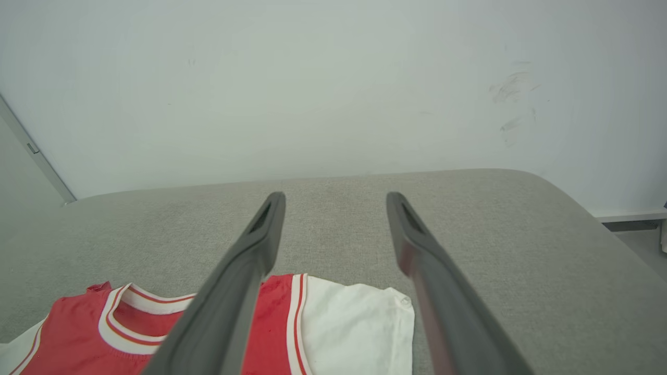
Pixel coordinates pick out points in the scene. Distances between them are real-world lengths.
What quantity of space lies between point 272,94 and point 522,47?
57.0 centimetres

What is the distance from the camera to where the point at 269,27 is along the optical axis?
1.827 feet

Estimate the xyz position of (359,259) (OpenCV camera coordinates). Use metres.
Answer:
(0.035, 0.094, 0.318)

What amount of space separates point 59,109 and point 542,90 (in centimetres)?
128.7

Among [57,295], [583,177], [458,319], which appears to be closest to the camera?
[458,319]

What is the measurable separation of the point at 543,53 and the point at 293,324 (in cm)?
70.8

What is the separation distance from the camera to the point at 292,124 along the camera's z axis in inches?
26.08

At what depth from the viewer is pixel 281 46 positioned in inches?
22.58

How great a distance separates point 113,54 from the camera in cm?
61.4

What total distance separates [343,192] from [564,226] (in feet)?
1.073

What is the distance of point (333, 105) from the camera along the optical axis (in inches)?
24.77

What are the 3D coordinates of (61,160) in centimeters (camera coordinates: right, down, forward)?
(-88.9, -7.9, 79.8)

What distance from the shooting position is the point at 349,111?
0.632 metres

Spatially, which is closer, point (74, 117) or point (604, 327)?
point (604, 327)

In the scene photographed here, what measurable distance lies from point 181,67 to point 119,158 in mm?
386

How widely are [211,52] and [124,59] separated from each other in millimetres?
236

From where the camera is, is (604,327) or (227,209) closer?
(604,327)

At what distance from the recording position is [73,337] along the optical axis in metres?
0.244

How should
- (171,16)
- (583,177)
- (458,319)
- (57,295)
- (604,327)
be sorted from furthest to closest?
1. (583,177)
2. (171,16)
3. (57,295)
4. (604,327)
5. (458,319)

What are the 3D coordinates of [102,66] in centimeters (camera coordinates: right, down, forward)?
(-59.1, -30.4, 63.3)

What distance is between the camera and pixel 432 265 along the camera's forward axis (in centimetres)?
7.5

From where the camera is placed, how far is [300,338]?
0.239 metres
